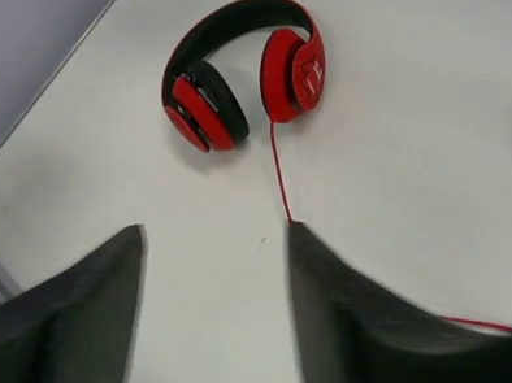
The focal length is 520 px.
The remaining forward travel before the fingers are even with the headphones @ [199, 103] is 253 millimeters.
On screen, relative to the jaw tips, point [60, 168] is higher.
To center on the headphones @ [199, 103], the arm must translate left.
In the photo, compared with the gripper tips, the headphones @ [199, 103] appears higher.
